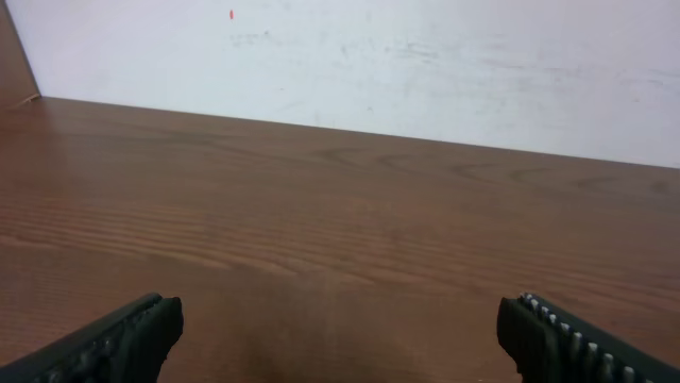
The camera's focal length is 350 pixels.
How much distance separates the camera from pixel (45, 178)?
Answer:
403 mm
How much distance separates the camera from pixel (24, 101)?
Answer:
575 mm
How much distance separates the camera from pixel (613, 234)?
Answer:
424 mm
